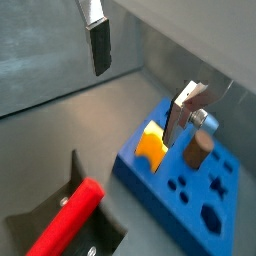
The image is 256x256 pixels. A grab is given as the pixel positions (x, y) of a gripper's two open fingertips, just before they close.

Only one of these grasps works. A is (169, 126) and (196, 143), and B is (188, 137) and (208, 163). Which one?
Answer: B

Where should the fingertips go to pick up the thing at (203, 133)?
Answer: [[184, 138], [208, 165]]

